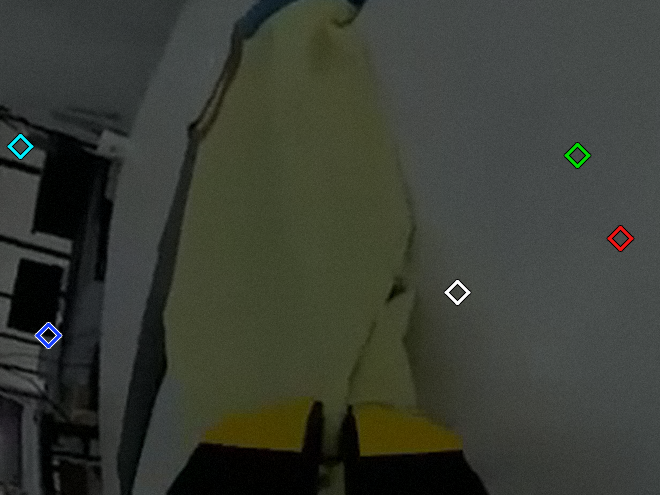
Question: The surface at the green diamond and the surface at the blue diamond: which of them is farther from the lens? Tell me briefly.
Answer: The surface at the blue diamond, I'd say.

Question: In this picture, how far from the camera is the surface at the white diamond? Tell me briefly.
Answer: Roughly 14.7 cm from the viewpoint.

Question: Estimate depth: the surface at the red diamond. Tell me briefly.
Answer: I'd estimate 10.2 cm.

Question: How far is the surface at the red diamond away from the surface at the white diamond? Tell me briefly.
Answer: I'd say 5.9 cm.

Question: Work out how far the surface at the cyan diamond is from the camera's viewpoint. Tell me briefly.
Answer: The camera is 318.5 cm from the surface at the cyan diamond.

